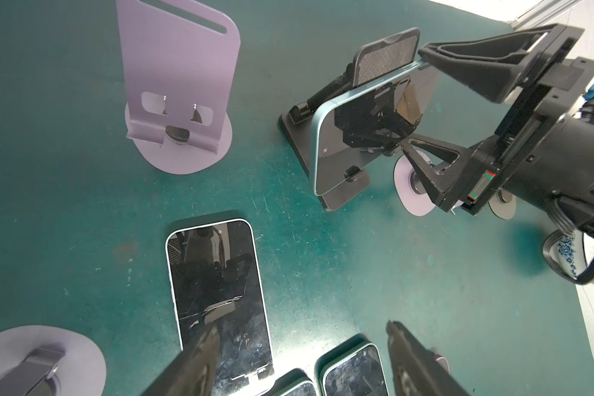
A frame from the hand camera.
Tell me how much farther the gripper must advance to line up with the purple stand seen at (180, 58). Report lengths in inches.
3.7in.
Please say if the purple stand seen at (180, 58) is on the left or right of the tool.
Left.
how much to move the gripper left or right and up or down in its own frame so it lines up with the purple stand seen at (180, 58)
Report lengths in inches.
Left: 2.6in; up: 3.8in.
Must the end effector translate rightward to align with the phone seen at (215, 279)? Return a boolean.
False
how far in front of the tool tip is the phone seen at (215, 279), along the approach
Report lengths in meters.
0.097m.
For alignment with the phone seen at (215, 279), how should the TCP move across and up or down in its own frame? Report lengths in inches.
Left: 2.9in; down: 2.4in.
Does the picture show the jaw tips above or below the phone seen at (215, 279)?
Below.
